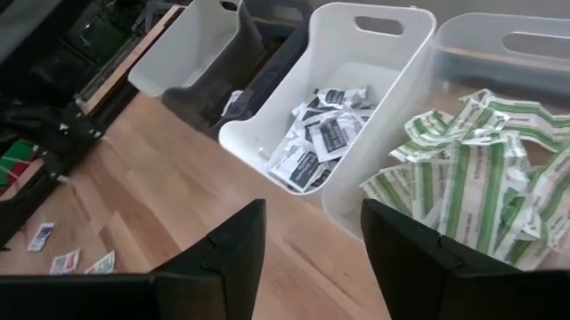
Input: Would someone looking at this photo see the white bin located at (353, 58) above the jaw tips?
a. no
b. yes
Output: b.
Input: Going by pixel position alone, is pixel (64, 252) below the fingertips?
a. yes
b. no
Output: a.
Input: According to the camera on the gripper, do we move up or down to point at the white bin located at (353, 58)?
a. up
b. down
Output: a.
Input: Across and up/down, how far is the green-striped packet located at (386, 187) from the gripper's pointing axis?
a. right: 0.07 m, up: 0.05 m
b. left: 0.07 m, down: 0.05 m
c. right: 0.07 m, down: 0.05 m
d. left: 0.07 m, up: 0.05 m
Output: c.
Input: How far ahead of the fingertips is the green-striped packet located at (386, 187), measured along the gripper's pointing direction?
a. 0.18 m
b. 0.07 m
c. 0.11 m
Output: c.
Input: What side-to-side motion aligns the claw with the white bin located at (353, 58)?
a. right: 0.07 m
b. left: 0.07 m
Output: a.
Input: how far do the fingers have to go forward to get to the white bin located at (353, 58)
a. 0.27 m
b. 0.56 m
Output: a.
